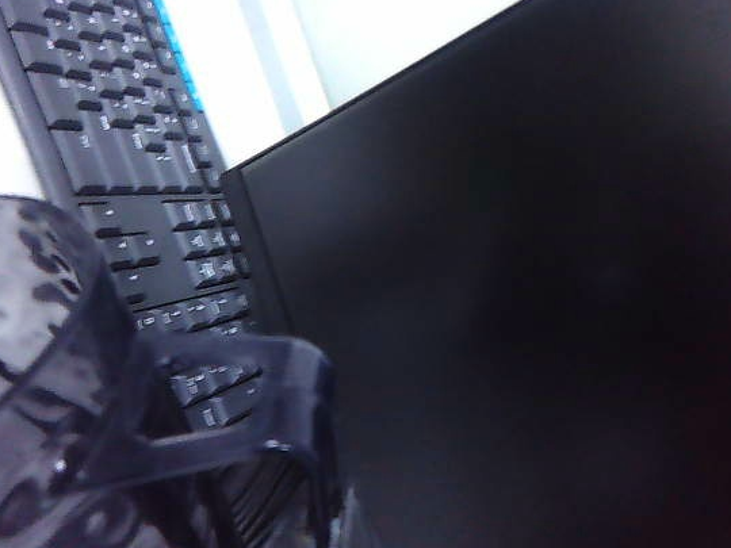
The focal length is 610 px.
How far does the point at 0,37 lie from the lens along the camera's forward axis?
32.7 centimetres

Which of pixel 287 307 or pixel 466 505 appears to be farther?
pixel 287 307

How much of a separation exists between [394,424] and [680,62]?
0.20 meters

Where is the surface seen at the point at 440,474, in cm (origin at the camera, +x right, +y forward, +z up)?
(3.4, 28.4, -9.1)

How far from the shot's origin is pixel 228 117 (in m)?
0.45

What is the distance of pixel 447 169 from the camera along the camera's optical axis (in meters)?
0.27

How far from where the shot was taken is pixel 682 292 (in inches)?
8.94

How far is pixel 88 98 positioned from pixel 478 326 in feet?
0.84

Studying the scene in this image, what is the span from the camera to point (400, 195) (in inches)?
11.20

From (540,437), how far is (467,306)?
2.46 inches

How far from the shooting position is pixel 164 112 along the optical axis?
1.341ft

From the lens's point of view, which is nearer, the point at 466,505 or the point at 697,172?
the point at 697,172

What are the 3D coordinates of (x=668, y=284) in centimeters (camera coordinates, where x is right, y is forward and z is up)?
(11.4, 23.0, -0.4)

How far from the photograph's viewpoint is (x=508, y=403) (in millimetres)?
265

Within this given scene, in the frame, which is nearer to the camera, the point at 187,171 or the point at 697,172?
the point at 697,172

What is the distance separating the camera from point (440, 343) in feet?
0.92

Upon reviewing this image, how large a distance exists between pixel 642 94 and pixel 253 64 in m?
0.28

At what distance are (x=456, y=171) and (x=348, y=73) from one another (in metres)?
0.18

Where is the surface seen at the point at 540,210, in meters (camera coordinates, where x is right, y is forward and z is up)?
(0.073, 0.252, 0.026)

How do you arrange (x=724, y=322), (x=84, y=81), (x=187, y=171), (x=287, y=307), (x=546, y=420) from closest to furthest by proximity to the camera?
(x=724, y=322)
(x=546, y=420)
(x=287, y=307)
(x=84, y=81)
(x=187, y=171)

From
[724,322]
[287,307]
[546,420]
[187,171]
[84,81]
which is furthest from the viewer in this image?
[187,171]

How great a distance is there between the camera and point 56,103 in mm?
335

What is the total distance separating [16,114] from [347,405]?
0.748ft
